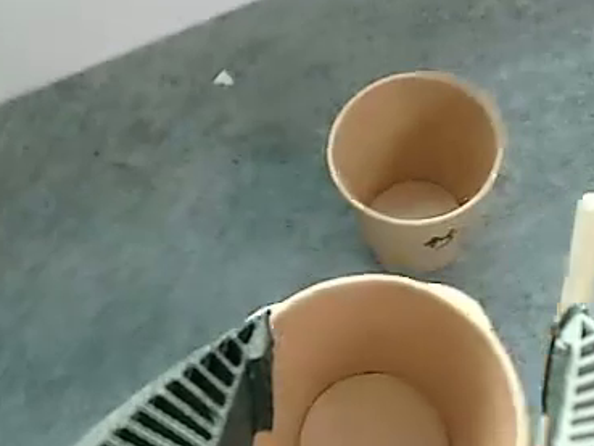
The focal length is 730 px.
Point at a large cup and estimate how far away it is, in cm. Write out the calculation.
Position in the image: (417, 140)
Opposite edges: (369, 242), (451, 76)
Span in pixels = √((451 - 369)² + (242 - 76)²) = 185 px
Physical span ≈ 8.8 cm
Distance = focal length · physical span / span in pixels = 730 · 8.8 / 185 = 34.7 cm
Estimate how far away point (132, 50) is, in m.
0.49
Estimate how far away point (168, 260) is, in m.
0.41
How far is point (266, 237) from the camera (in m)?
0.41
